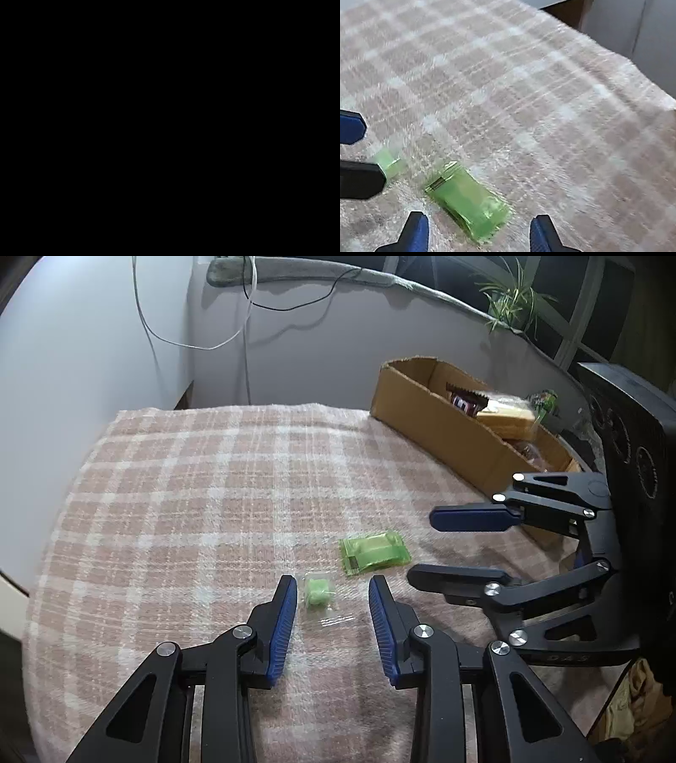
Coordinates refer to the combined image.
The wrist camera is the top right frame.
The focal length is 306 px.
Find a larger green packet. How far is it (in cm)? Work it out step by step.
Position in the image: (469, 201)
Edges: (451, 217), (483, 185)
Apparent size = √((483 − 451)² + (217 − 185)²) = 45 px
Real size ≈ 2.4 cm
Depth = focal length × real size / apparent size = 306 × 2.4 / 45 = 16.3 cm
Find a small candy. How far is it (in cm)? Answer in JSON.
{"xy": [390, 164], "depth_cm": 16.5}
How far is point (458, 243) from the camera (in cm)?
14.8
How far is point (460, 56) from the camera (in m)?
0.235
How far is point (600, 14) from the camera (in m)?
0.649
